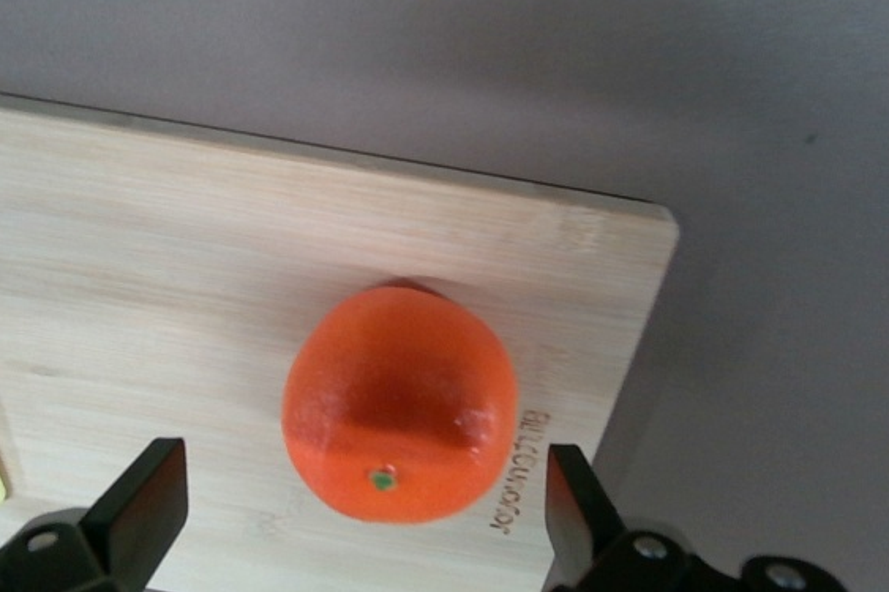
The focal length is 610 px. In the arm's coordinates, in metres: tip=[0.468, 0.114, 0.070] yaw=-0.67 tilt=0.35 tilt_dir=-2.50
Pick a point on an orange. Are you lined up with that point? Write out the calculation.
Orange: pixel (398, 404)
Spot straight below the gripper: (373, 445)
Offset right in the image: about 0.008 m
Offset up in the image: about 0.011 m
Image right, in the arm's axes = (cos(yaw), sin(yaw)) = (cos(-0.67), sin(-0.67)) = (0.784, -0.621)
Image up, in the arm's axes = (-sin(yaw), cos(yaw)) = (0.621, 0.784)
Move = offset right * image right + offset up * image up = 0.008 * (0.784, -0.621) + 0.011 * (0.621, 0.784) = (0.013, 0.004) m
New position = tip + move = (0.468, 0.114) + (0.013, 0.004) = (0.481, 0.118) m
Length of the move = sqrt(0.013^2 + 0.004^2) = 0.014 m
Lined up (within 0.02 m)? 0.014 < 0.02, so yes
